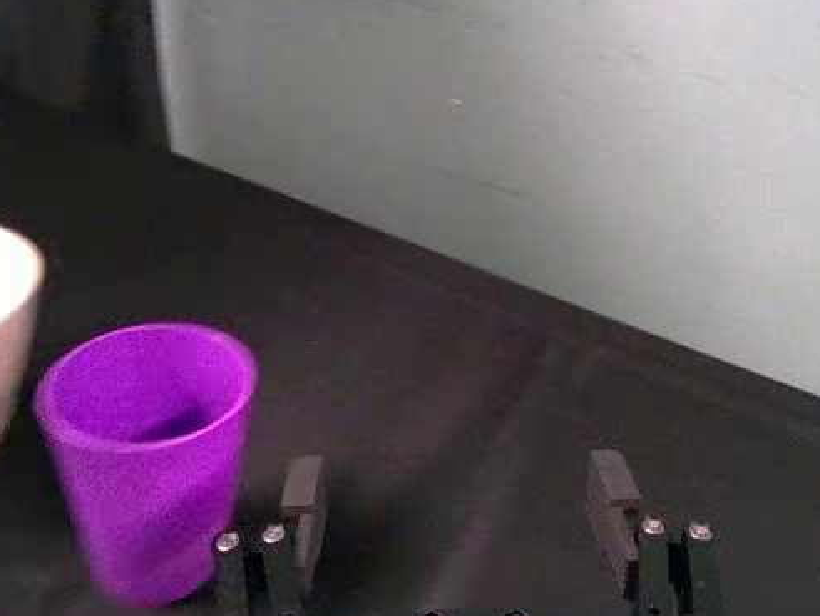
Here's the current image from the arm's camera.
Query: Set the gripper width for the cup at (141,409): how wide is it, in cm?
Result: 6.1 centimetres
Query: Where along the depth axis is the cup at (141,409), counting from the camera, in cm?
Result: 24.9 centimetres
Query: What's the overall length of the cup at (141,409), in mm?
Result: 97 millimetres
